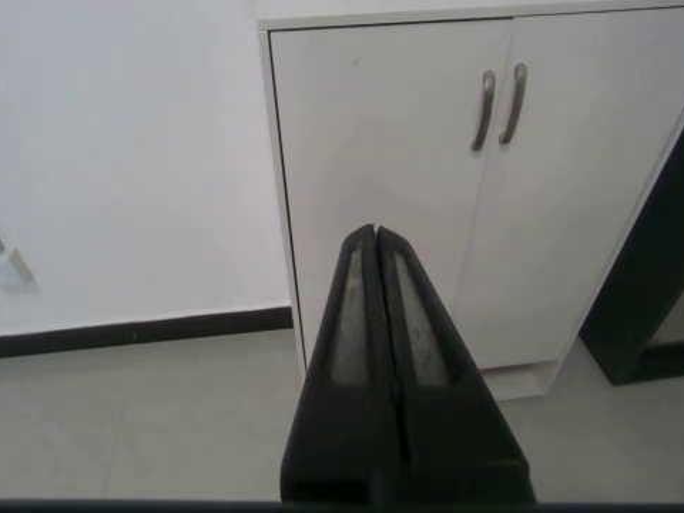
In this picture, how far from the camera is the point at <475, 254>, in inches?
24.3 inches
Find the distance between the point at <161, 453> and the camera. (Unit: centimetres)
83.7 centimetres
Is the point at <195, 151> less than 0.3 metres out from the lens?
no
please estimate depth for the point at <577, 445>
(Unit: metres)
0.857 metres
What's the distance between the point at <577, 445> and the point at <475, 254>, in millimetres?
495 millimetres
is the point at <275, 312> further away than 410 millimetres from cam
yes
